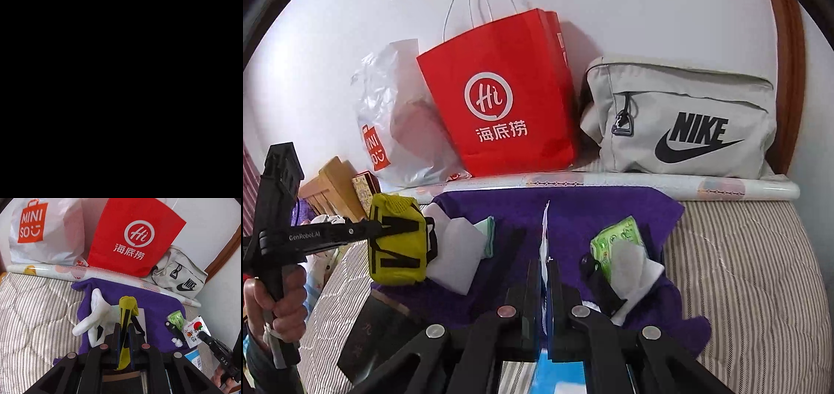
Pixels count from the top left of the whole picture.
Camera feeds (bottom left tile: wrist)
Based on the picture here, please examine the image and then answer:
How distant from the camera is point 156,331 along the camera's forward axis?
274 millimetres

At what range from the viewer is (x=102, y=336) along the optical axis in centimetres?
18.0

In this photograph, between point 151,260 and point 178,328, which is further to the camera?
point 151,260

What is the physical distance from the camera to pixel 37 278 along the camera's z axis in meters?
0.213

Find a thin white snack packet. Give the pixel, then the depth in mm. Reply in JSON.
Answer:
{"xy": [194, 330], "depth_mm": 193}

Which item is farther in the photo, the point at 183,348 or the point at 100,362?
the point at 183,348

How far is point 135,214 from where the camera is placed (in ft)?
0.649

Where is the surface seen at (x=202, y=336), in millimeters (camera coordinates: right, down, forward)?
(188, 91, 170)

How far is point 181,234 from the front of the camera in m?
0.349

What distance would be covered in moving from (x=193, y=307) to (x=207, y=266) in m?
0.336

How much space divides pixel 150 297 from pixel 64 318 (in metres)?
0.249

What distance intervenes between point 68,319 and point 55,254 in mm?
157

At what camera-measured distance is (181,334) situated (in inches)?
10.50

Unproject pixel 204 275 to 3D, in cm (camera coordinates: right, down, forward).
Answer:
(44.7, -11.4, 41.5)

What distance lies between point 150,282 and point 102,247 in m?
0.240

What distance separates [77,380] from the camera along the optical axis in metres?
0.048

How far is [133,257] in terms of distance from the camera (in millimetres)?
310

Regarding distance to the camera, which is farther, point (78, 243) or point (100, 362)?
point (78, 243)

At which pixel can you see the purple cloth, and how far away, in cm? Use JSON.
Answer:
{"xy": [155, 304], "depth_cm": 32.8}
